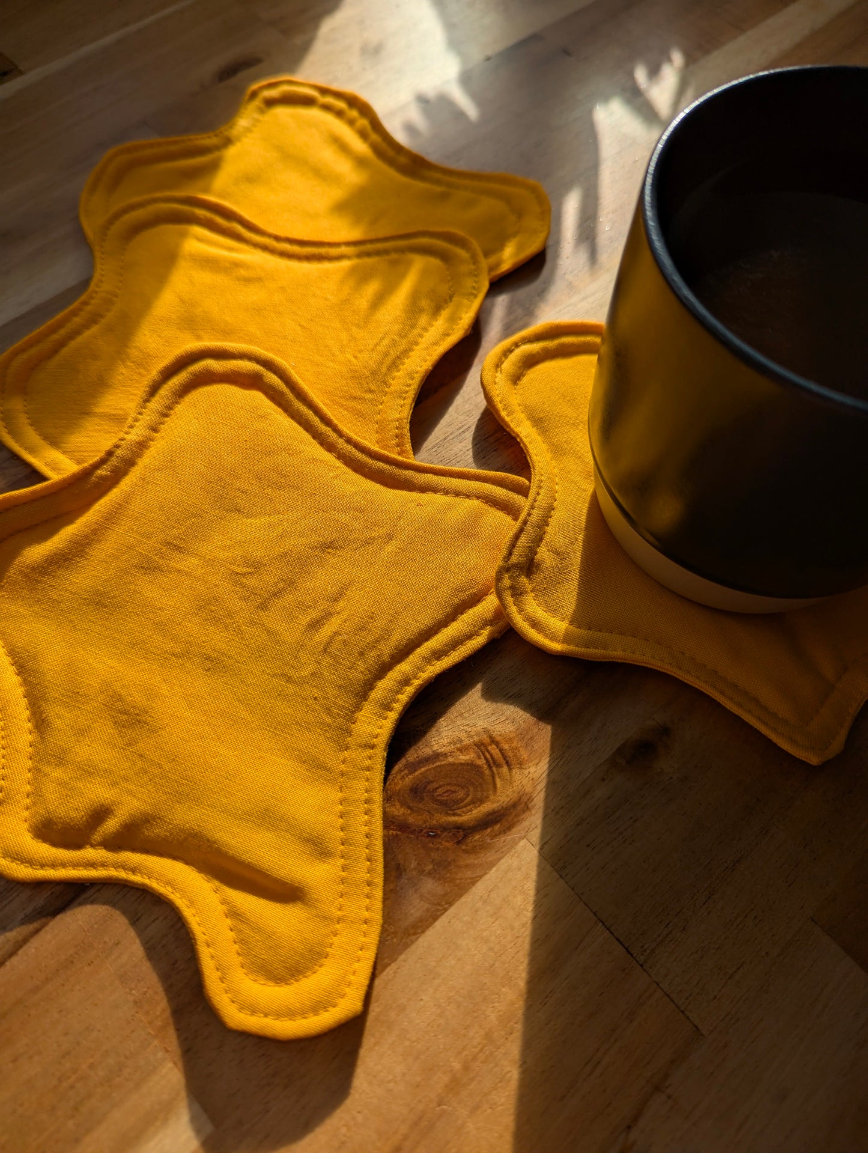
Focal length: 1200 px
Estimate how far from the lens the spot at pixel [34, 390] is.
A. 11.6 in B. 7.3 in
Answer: A
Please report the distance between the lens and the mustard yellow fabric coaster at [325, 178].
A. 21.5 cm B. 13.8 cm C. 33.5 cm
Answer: C
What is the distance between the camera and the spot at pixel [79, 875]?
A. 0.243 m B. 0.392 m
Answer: A
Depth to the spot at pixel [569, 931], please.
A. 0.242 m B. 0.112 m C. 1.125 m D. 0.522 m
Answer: A
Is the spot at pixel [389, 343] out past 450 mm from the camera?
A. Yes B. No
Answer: B
